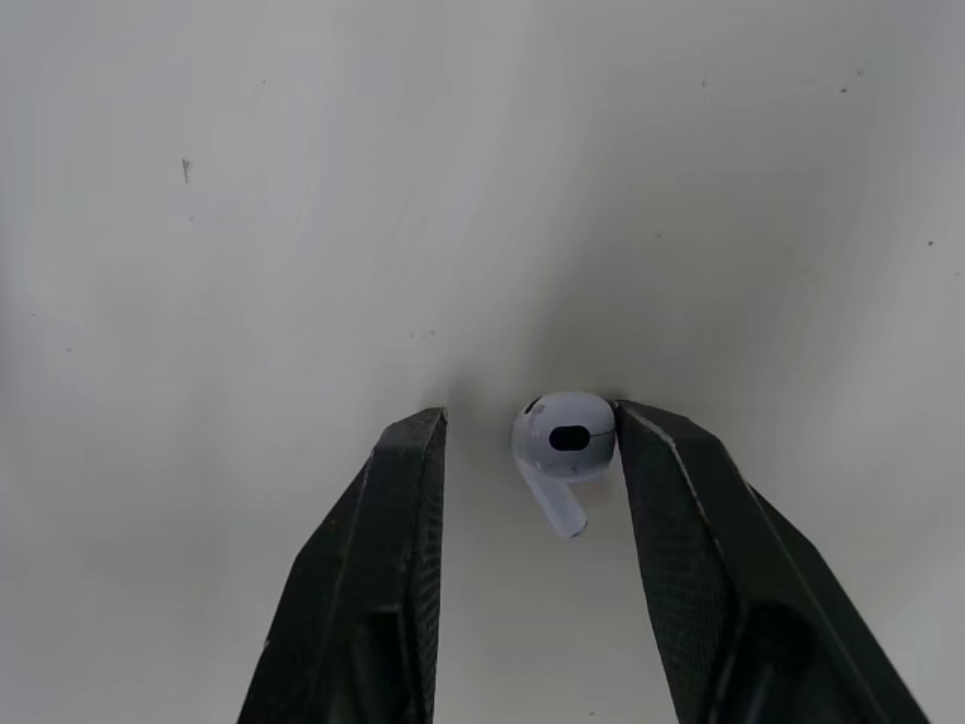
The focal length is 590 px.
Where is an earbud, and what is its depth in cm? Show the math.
Position in the image: (566, 439)
Edges: (517, 464), (608, 464)
Span in pixels = 608 - 517 = 91 px
True span: about 1.6 cm
Depth = focal length * true span / span in pixels = 590 * 1.6 / 91 = 10.4 cm
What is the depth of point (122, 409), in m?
0.11
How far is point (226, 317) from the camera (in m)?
0.10
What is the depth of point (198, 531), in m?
0.12
